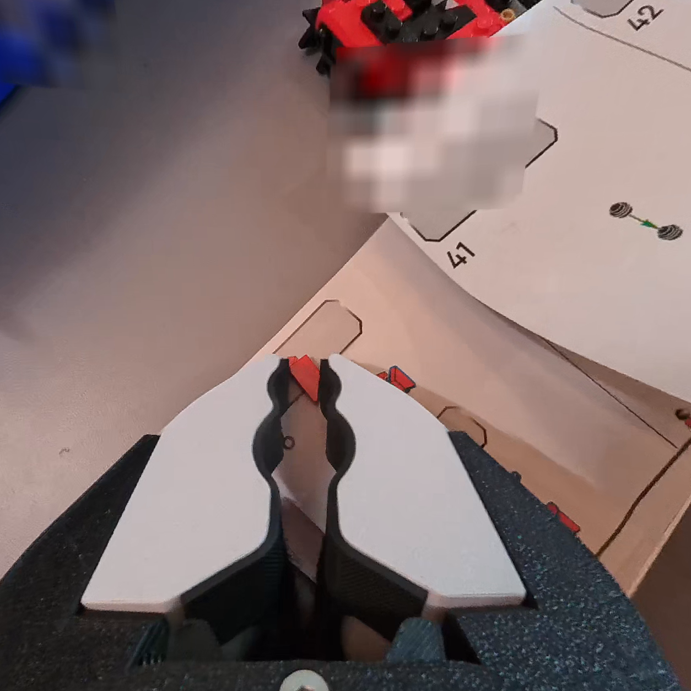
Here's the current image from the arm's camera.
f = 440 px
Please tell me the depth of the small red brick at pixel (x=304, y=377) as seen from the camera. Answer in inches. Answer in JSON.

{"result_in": 5.8}

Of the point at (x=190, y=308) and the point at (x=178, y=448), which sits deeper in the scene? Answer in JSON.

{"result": "point at (x=190, y=308)"}

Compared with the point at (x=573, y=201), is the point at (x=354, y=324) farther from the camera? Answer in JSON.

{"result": true}

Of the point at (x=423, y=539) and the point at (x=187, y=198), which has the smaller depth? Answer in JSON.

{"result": "point at (x=423, y=539)"}

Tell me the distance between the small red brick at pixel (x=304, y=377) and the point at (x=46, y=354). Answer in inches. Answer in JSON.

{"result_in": 3.5}

